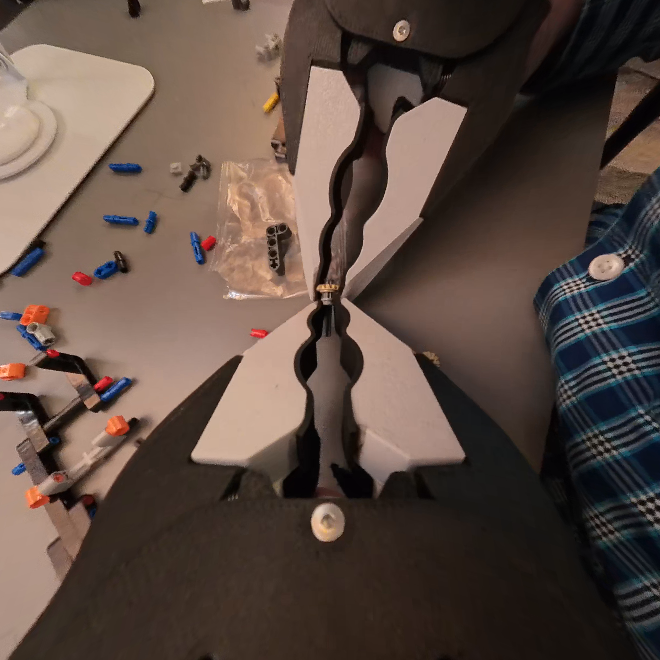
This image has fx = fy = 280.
the spot at (652, 520) depth from viewpoint	86 millimetres
the spot at (94, 106) camera distance	238 millimetres
the spot at (399, 92) depth (from camera)	123 millimetres
